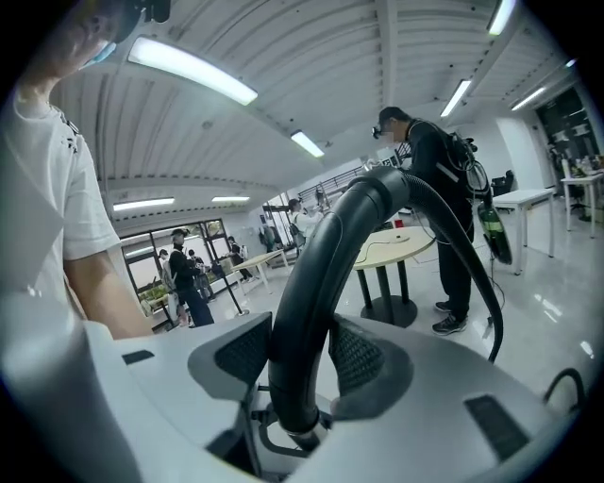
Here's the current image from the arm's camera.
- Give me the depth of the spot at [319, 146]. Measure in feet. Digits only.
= 8.9
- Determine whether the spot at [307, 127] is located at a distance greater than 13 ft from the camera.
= No
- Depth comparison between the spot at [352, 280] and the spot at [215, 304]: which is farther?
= spot at [215, 304]
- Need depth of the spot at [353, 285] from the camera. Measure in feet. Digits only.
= 6.7
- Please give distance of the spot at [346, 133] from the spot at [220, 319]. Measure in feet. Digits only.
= 16.0
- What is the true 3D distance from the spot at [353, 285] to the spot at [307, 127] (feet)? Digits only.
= 9.6
